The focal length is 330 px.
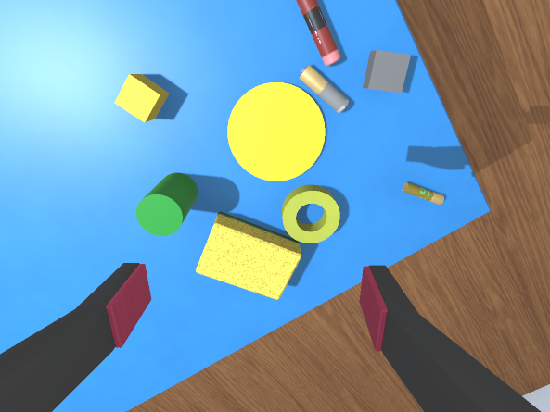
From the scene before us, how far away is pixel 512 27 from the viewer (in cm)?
112.6

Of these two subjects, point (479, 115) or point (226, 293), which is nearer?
point (226, 293)

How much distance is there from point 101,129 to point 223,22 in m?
0.152

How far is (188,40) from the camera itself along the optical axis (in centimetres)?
29.3

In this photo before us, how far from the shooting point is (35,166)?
33.3 cm

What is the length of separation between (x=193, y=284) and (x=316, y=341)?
4.608 feet

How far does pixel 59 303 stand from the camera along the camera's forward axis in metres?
0.394

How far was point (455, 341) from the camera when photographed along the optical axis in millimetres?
1643

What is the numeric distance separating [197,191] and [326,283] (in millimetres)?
185

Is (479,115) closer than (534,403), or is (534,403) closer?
(479,115)

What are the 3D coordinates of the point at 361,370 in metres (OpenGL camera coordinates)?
(0.456, -0.872, -1.707)

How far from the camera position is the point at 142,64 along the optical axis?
0.300 meters

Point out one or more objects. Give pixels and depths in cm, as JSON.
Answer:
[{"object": "cylinder", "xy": [167, 205], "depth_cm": 28.0}, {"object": "marker", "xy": [317, 25], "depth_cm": 27.7}, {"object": "coaster", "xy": [275, 131], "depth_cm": 31.9}, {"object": "block", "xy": [141, 97], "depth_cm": 28.4}, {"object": "sponge", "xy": [249, 256], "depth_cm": 33.7}, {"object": "battery", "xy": [323, 89], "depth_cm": 29.6}]

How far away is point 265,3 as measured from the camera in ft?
0.931

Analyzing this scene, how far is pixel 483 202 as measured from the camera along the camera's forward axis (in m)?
0.354

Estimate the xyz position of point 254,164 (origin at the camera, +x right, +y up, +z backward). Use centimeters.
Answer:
(-2.0, 4.2, -33.1)

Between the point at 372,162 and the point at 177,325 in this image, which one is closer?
the point at 372,162

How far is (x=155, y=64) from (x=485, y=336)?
1948mm
